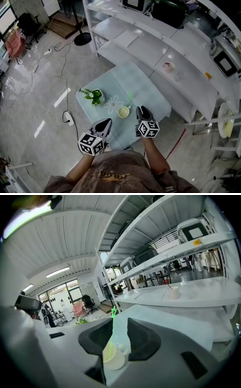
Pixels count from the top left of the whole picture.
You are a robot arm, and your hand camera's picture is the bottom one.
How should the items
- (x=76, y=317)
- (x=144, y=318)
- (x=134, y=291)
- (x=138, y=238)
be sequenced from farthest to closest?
1. (x=76, y=317)
2. (x=134, y=291)
3. (x=138, y=238)
4. (x=144, y=318)

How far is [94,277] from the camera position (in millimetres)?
4138

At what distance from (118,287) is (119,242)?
418.5cm

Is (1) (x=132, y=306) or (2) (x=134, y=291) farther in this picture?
(2) (x=134, y=291)

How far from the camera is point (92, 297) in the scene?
3.506 meters

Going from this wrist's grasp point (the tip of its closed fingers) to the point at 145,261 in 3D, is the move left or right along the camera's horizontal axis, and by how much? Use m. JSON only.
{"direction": "right", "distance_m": 0.227}

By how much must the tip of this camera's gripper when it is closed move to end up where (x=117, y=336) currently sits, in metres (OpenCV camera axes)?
(-0.014, 0.223, 0.185)

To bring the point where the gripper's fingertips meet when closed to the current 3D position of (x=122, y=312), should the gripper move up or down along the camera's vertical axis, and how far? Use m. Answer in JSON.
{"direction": "down", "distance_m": 0.171}

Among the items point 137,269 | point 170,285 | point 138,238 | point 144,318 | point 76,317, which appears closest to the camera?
point 144,318

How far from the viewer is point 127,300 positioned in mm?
901

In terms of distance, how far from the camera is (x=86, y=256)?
86.92 inches

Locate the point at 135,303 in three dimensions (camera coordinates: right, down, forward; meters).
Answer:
(0.206, 0.164, 0.742)

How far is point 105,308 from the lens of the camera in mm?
2603

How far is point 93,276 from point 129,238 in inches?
164.77

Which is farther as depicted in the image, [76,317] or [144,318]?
[76,317]

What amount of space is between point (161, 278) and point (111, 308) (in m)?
2.173

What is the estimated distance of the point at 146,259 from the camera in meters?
0.610

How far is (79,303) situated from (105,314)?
200.1 centimetres

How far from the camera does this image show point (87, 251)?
2.130 m

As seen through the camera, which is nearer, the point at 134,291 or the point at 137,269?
the point at 137,269

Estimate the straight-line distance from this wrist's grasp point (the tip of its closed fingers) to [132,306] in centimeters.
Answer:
52.4

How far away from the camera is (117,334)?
0.303 meters

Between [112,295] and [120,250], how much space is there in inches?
36.50

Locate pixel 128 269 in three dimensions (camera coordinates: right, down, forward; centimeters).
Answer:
(11.5, -32.7, 85.2)

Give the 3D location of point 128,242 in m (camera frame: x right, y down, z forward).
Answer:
(0.110, -0.690, 0.662)

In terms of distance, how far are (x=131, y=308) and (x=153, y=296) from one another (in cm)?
33.6

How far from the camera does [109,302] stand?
3.055 meters
